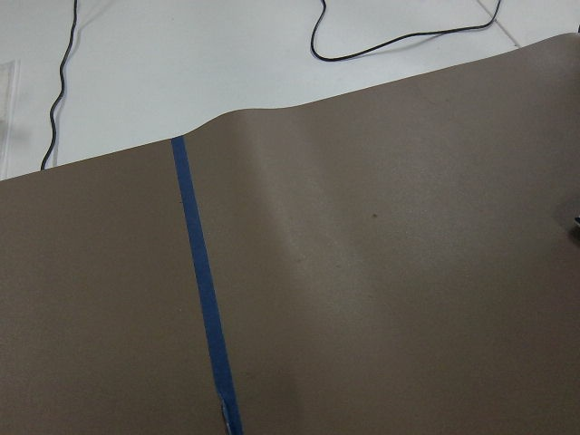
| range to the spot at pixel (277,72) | 52.0 centimeters |
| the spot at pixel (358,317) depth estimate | 25.4 centimeters |
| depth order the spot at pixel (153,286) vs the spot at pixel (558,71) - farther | the spot at pixel (558,71) |
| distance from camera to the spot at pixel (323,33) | 55.2 centimeters |
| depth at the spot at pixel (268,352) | 24.7 centimeters |
